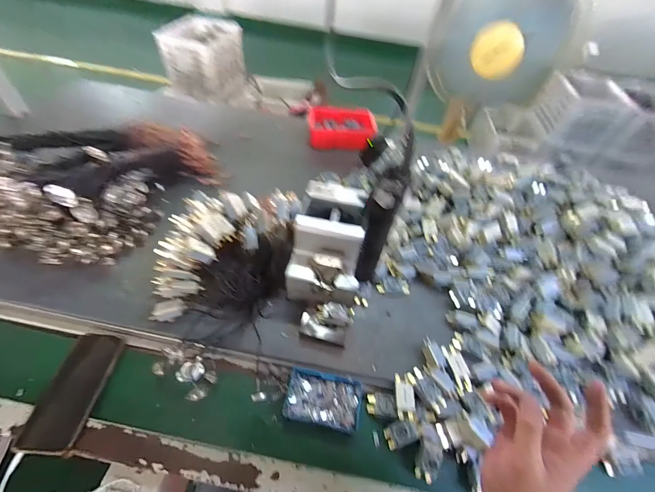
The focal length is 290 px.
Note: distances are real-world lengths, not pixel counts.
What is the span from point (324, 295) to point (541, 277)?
41.6 centimetres

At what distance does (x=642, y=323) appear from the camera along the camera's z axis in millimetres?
506

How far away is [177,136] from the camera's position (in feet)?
2.419

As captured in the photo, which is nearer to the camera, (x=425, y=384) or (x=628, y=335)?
(x=425, y=384)

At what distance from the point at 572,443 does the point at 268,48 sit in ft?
8.122

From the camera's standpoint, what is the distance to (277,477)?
0.397 meters

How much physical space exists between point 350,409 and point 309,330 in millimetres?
134

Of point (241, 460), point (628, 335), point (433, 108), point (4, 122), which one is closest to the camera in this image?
point (241, 460)

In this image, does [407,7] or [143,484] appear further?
[407,7]

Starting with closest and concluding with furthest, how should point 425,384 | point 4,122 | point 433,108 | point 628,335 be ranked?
point 425,384
point 628,335
point 4,122
point 433,108

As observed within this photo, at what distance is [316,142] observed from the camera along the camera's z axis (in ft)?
2.852

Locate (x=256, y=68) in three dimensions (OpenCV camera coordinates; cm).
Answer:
(-52.5, -131.1, 214.3)

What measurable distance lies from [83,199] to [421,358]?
635 millimetres

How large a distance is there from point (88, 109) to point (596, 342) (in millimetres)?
1578

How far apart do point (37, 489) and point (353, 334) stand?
79.6cm

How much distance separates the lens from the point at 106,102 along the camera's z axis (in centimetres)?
109.8

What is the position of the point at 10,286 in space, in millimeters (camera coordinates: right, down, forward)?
(-571, 73, 521)

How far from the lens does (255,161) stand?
81.1 cm

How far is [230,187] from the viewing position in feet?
2.352

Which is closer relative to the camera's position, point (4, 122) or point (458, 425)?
point (458, 425)

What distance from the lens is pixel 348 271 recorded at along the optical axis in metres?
0.493

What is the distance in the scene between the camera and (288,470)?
0.405 metres

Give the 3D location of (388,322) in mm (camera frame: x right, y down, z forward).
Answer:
(111, 140, 530)
